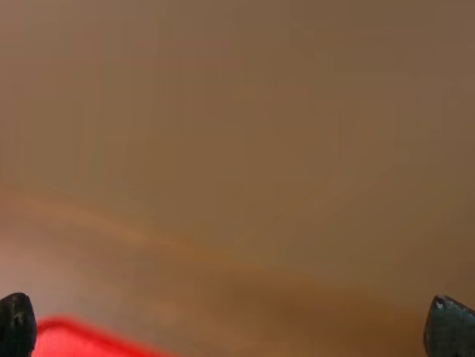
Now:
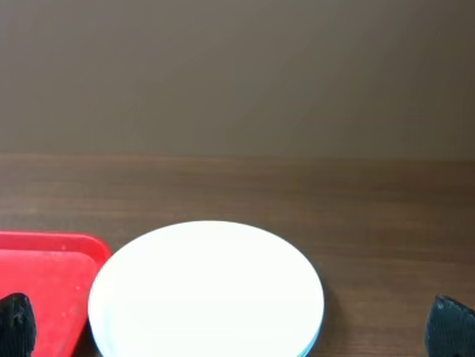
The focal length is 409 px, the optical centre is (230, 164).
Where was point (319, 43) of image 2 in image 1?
[453, 227]
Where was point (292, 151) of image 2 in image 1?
[401, 301]
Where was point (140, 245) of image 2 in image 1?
out of view
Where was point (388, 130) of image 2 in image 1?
out of view
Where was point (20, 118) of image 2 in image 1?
[169, 212]
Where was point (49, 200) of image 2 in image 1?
[183, 310]
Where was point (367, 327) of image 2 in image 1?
out of view
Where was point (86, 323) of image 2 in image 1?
out of view
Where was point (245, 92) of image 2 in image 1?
[368, 246]
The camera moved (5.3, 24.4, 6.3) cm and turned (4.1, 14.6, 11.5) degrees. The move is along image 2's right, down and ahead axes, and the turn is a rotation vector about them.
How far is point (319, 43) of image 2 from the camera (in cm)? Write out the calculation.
In image 1: (453, 227)
Lens distortion: small
Without the rotation = (453, 227) rotated by (-4.1, -14.6, -11.5) degrees = (344, 217)
Disparity in y = 217 - 43 = 174 px
Pixels from centre = 217 - 164 = 53 px
Depth = (focal length * move down - pixels from centre * move ahead) / disparity = (409 * 24.4 - 53 * 6.3) / 174 = (9979.6 - 333.9) / 174 = 9645.7 / 174 = 55.4 cm
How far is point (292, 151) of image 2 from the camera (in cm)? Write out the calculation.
In image 1: (401, 301)
Lens distortion: small
Without the rotation = (401, 301) rotated by (-4.1, -14.6, -11.5) degrees = (316, 297)
Disparity in y = 297 - 151 = 146 px
Pixels from centre = 297 - 164 = 133 px
Depth = (focal length * move down - pixels from centre * move ahead) / disparity = (409 * 24.4 - 133 * 6.3) / 146 = (9979.6 - 837.9) / 146 = 9141.7 / 146 = 62.6 cm
